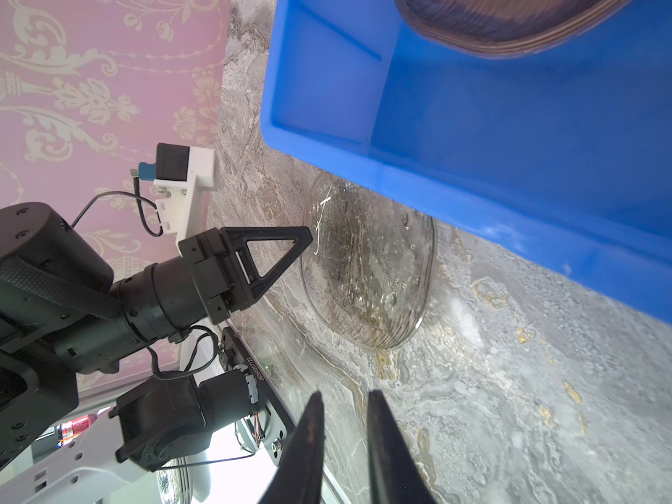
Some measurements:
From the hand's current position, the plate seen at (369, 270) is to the right.
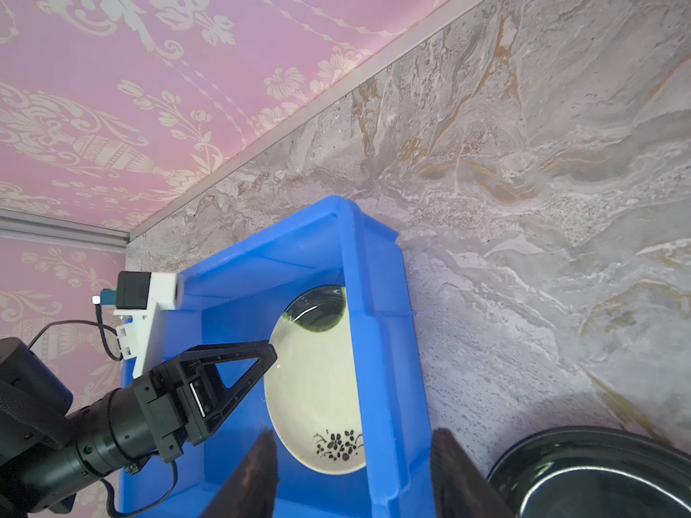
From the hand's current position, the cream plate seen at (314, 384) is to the left.
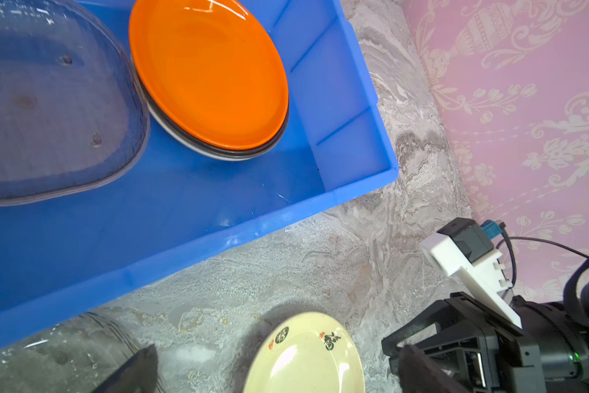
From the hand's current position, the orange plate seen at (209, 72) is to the left.
